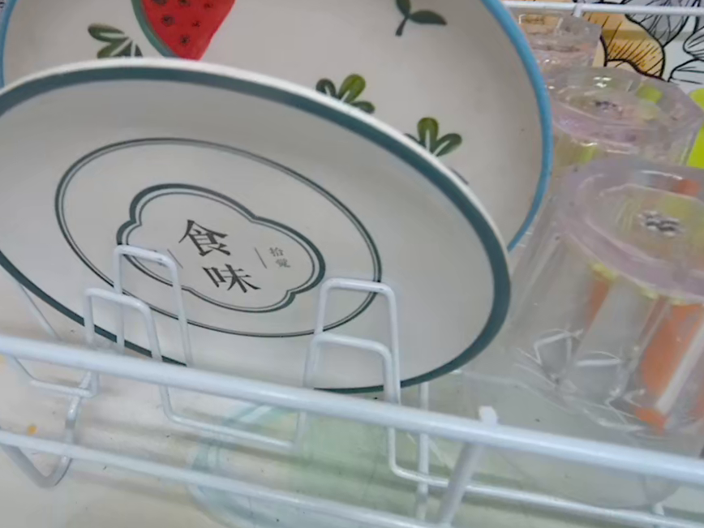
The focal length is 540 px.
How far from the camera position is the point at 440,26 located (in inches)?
6.33

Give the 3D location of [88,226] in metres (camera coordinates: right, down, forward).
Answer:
(-0.093, -0.012, 0.179)

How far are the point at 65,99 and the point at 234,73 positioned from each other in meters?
0.05

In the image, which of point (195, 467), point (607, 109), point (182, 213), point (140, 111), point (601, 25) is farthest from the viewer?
point (601, 25)

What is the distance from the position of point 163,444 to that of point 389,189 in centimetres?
15.3

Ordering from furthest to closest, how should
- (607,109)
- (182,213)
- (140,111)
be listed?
(607,109), (182,213), (140,111)

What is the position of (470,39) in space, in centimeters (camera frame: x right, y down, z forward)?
(3.2, -5.9, 16.2)

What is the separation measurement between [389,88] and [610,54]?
0.992 ft

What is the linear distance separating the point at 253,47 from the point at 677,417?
6.79 inches

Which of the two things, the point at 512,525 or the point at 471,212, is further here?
the point at 512,525

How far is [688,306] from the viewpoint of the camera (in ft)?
0.55

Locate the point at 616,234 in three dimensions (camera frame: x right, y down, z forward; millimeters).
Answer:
(78, -8, 182)

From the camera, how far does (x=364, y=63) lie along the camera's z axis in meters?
0.17

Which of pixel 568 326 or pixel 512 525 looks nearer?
pixel 568 326

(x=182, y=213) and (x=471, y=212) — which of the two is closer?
(x=471, y=212)

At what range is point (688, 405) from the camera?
0.18 metres

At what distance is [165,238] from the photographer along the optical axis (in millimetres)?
183

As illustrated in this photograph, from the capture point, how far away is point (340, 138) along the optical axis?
0.14m

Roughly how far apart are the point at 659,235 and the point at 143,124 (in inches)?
6.17

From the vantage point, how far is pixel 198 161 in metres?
0.15

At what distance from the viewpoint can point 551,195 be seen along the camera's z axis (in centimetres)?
19.6

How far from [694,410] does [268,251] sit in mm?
140

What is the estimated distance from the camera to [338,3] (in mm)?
161
